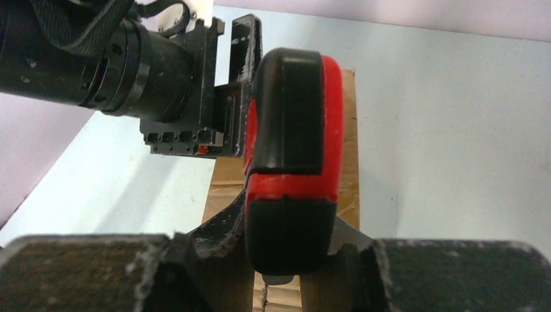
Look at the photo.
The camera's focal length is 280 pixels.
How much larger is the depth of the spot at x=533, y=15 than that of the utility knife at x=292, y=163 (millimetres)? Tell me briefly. My estimate is 441 mm.
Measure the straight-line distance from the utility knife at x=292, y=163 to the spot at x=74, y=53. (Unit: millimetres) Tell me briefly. About 134 mm apart.
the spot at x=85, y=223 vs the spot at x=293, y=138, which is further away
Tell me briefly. It would be the spot at x=85, y=223.
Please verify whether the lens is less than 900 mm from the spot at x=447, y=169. yes
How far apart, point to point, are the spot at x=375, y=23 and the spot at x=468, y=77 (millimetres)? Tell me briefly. Looks like 229 mm.
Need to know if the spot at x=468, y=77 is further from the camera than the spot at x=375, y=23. no
